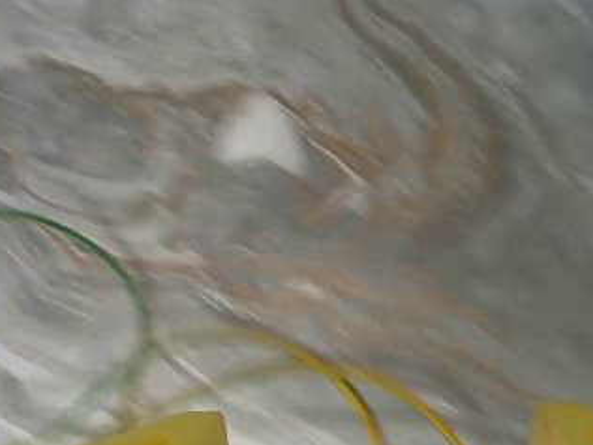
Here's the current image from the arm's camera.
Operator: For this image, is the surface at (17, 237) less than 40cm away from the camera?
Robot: Yes
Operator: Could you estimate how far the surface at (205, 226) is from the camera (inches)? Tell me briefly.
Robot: From the lens, the surface at (205, 226) is about 6.9in away.
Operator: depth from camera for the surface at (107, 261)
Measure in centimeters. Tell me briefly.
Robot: In camera coordinates, the surface at (107, 261) has a depth of 18.2cm.
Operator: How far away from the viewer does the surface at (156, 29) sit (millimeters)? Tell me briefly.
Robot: From the lens, the surface at (156, 29) is about 184mm away.
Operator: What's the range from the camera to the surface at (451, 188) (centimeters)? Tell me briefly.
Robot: The range from the camera to the surface at (451, 188) is 15.7cm.
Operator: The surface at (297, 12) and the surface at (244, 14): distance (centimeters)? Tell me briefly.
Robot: Measured in 3D, the distance from the surface at (297, 12) to the surface at (244, 14) is 1.3cm.
